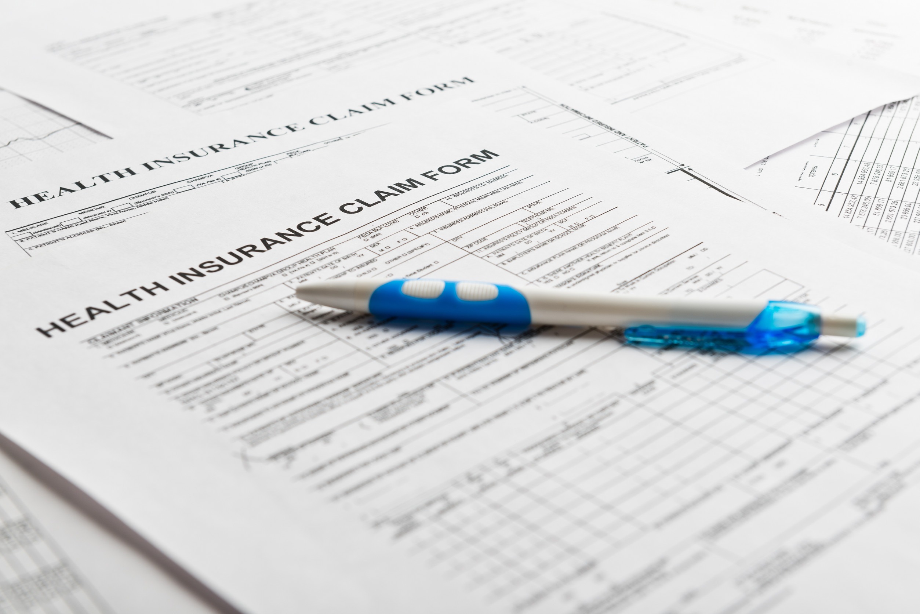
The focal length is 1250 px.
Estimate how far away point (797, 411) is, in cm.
27.9
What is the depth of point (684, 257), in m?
0.323
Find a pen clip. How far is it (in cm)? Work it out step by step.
Pixel: (744, 340)
Opposite edges: (626, 341), (820, 325)
Span in pixels = √((820 - 626)² + (341 - 325)²) = 195 px
Actual span ≈ 4.6 cm
Depth = focal length · actual span / span in pixels = 1250 · 4.6 / 195 = 29.5 cm
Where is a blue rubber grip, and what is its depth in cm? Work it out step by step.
Pixel: (450, 305)
Opposite edges: (369, 301), (529, 310)
Span in pixels = √((529 - 369)² + (310 - 301)²) = 160 px
Actual span ≈ 3.9 cm
Depth = focal length · actual span / span in pixels = 1250 · 3.9 / 160 = 30.5 cm
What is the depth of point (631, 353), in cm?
29.5
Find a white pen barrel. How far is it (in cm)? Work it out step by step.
Pixel: (635, 310)
Opposite edges: (530, 307), (762, 310)
Span in pixels = √((762 - 530)² + (310 - 307)²) = 232 px
Actual span ≈ 5.5 cm
Depth = focal length · actual span / span in pixels = 1250 · 5.5 / 232 = 29.6 cm
